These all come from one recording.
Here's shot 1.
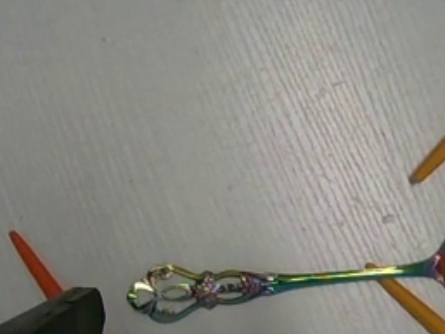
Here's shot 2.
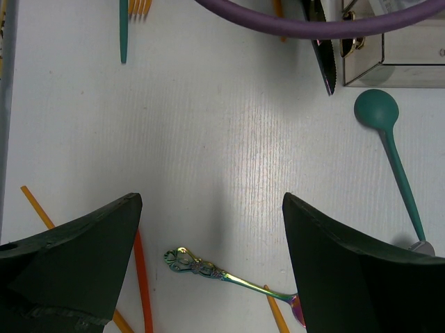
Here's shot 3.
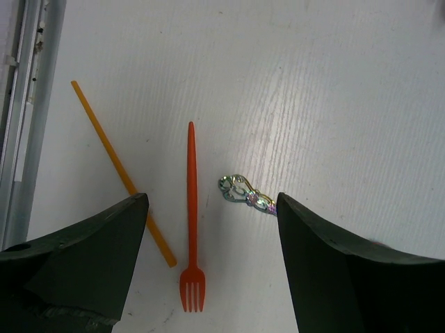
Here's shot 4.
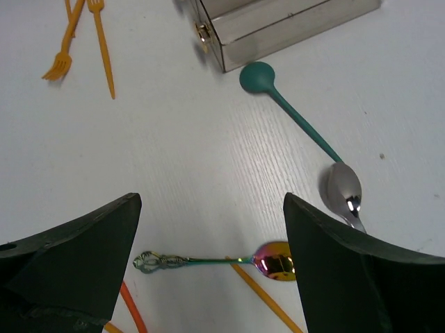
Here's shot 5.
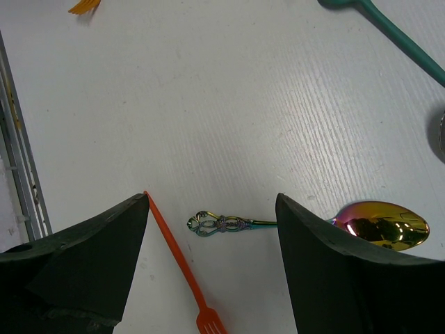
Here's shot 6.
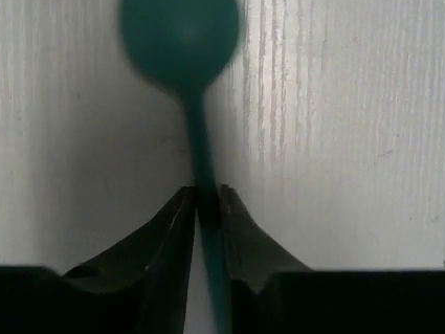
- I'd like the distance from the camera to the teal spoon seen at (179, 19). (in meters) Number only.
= 0.124
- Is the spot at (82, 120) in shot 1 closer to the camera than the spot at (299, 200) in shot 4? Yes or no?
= no
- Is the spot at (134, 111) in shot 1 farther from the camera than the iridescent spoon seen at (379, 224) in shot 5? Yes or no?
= yes
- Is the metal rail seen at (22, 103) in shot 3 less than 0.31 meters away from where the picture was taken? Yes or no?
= yes
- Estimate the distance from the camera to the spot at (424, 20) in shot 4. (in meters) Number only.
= 0.338
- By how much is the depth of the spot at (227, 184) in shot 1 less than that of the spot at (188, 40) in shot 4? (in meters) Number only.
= 0.047
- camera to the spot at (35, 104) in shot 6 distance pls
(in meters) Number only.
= 0.139
